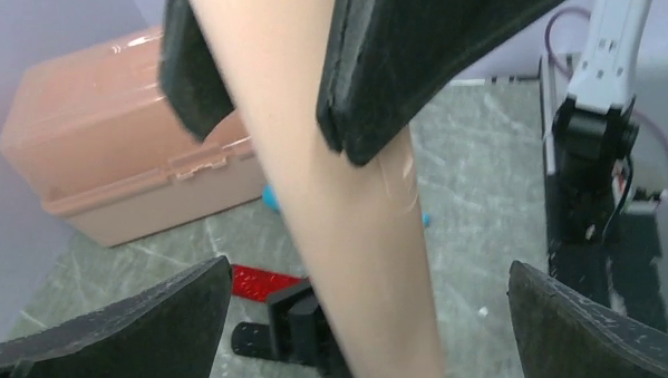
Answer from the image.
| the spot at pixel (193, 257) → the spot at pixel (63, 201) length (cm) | 17.5 |
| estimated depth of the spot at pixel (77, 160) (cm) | 62.8 |
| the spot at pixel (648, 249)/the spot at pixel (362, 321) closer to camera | spot at pixel (362, 321) |
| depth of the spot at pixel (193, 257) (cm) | 69.5 |
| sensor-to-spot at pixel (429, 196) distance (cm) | 66.1 |
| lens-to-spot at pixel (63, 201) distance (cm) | 65.7 |
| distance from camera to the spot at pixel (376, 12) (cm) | 7.2 |
